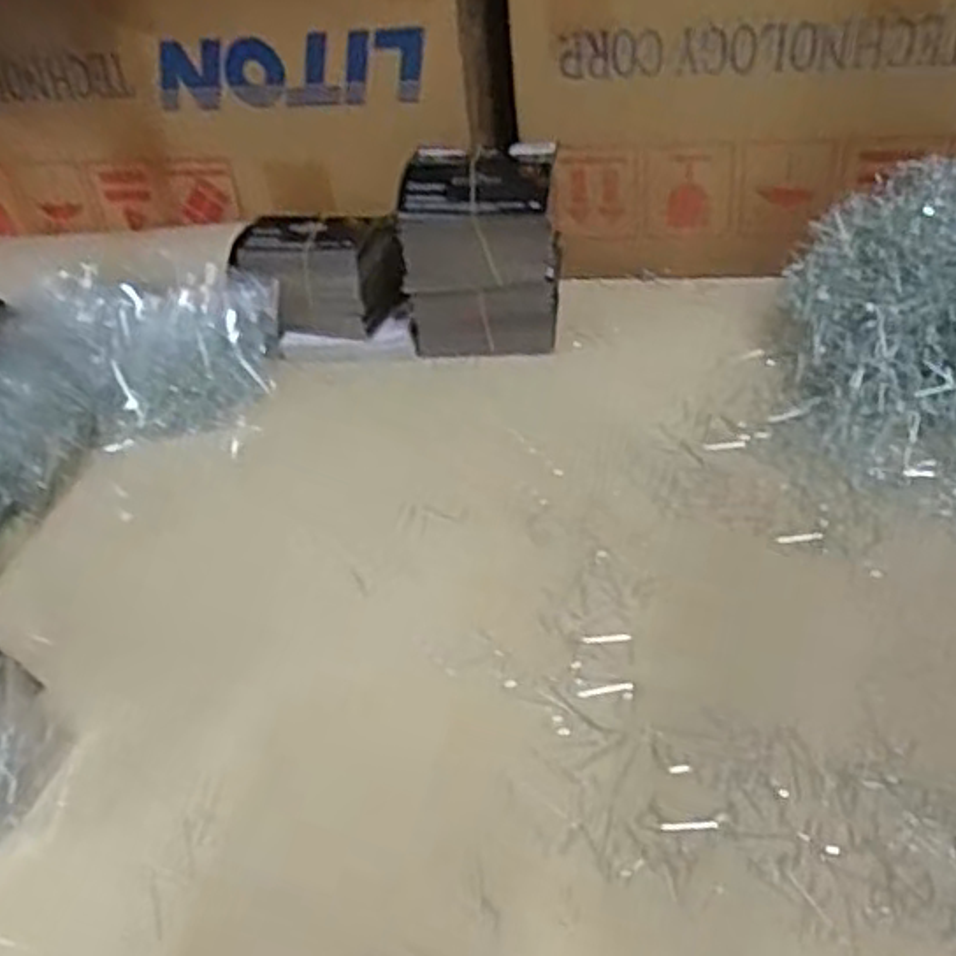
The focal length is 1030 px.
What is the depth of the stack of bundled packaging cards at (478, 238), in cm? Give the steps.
Opposite edges: (478, 149), (478, 357)
Real span ≈ 14.9 cm
Apparent span = 357 - 149 = 208 px
Depth = focal length × real span / apparent span = 1030 × 14.9 / 208 = 73.8 cm
